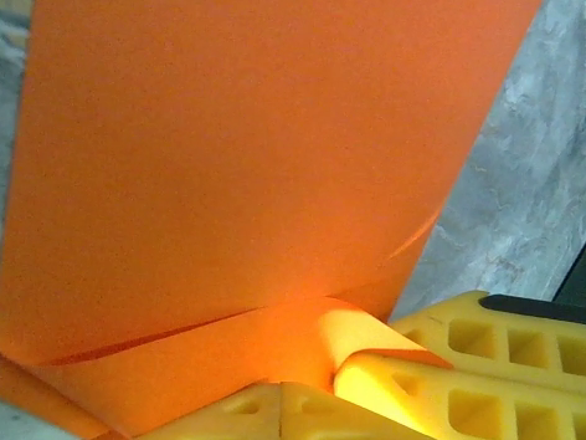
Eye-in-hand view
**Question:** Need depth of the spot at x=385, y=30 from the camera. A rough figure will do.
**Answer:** 82 millimeters

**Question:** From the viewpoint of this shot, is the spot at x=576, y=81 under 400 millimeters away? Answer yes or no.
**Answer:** yes

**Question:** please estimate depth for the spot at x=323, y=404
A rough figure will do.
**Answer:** 80 millimeters

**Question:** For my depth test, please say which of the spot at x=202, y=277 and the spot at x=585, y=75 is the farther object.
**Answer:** the spot at x=585, y=75

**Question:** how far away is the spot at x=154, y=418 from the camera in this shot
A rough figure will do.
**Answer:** 74 millimeters

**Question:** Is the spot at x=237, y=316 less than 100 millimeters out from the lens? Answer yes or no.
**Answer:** yes

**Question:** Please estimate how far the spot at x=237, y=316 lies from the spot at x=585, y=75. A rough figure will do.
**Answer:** 156 millimeters

